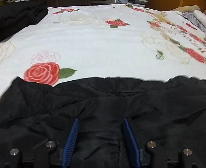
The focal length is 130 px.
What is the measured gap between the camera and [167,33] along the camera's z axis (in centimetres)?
48.3

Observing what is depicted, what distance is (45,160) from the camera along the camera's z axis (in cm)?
5.6

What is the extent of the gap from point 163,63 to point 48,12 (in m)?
0.657

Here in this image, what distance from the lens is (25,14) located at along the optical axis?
16.22 inches

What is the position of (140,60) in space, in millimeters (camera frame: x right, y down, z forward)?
(93, -60, 303)

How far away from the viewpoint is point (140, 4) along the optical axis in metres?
1.169

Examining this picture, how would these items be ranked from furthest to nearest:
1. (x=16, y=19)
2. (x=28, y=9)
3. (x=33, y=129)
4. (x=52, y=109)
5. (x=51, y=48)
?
1. (x=28, y=9)
2. (x=16, y=19)
3. (x=51, y=48)
4. (x=52, y=109)
5. (x=33, y=129)

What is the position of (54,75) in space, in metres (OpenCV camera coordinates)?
(-0.098, -0.018, 0.240)

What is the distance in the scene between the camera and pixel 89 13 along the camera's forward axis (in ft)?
1.933

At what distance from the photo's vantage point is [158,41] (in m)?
0.402

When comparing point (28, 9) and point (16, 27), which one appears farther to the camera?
point (28, 9)

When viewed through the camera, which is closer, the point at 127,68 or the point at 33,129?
the point at 33,129

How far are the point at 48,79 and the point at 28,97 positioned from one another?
0.267ft

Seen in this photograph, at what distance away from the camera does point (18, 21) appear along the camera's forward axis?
0.377 meters

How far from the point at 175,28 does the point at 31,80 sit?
2.448 ft

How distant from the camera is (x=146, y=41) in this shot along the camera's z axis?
38.4 cm

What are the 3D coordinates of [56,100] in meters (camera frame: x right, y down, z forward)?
(-0.061, 0.022, 0.154)

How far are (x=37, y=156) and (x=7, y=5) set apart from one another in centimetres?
72.7

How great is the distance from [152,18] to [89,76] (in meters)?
0.649

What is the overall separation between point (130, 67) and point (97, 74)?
0.083 meters

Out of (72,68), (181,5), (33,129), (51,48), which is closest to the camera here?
(33,129)

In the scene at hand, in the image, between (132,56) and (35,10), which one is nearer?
(132,56)

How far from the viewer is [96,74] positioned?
25.0 centimetres
